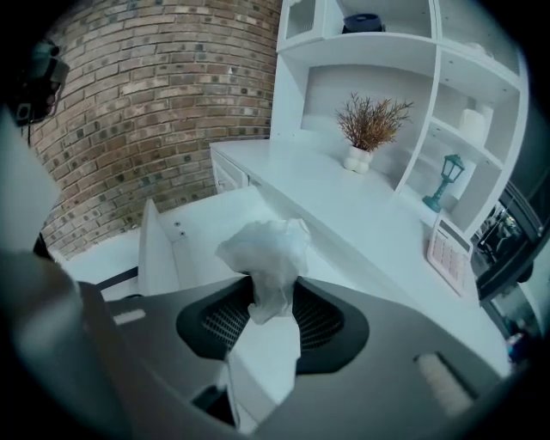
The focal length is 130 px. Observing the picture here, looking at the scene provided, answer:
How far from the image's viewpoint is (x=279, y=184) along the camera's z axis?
0.903ft

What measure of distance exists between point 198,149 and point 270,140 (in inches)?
16.44

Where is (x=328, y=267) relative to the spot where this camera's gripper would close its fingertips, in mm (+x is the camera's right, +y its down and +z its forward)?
(118, 55, 143)

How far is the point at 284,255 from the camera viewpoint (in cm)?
10.7

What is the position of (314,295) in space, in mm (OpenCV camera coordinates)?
(26, 54, 78)

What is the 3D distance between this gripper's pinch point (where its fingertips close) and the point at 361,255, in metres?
0.135

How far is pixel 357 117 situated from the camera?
32.1 centimetres

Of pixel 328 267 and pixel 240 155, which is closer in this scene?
pixel 328 267

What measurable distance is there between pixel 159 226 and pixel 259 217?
248 mm

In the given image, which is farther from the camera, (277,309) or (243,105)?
(243,105)

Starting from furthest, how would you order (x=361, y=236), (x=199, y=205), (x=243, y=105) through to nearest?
(x=243, y=105), (x=199, y=205), (x=361, y=236)

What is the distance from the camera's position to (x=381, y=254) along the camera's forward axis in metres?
0.150

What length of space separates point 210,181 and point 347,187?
0.796 metres

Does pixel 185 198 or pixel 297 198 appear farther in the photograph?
pixel 185 198

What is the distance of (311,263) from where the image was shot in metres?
0.257

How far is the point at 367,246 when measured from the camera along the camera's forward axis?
162mm

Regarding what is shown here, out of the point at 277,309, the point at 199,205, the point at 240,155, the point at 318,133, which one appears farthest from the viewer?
the point at 318,133

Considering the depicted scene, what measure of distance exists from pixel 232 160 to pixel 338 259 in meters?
0.393

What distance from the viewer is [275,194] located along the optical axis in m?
0.269

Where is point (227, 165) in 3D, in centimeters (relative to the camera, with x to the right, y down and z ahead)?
(-17.1, -18.0, 42.6)

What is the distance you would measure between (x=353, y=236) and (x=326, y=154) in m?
0.541

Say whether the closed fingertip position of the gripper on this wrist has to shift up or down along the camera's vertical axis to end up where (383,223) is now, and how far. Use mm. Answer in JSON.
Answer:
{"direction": "up", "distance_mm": 39}

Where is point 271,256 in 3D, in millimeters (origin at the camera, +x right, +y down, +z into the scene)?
(-3, 34, 106)

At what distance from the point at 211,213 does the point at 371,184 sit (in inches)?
18.44

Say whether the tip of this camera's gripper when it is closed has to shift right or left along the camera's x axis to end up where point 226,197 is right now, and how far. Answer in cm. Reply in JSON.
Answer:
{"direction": "left", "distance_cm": 11.5}

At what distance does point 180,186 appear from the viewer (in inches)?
26.64

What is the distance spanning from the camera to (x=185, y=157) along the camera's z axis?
1.991ft
